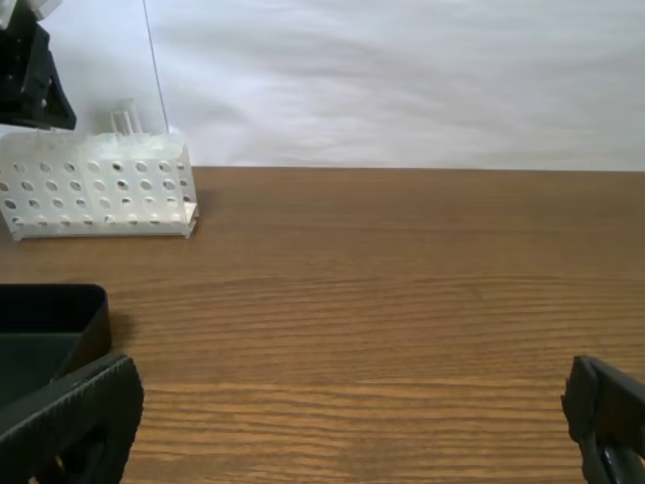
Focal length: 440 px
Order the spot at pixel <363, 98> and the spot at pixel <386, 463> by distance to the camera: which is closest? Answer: the spot at pixel <386, 463>
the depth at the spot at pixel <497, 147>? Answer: ~60.7 cm
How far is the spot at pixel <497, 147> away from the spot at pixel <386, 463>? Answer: ~48.8 cm
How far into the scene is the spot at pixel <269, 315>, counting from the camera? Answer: ~36.7 cm
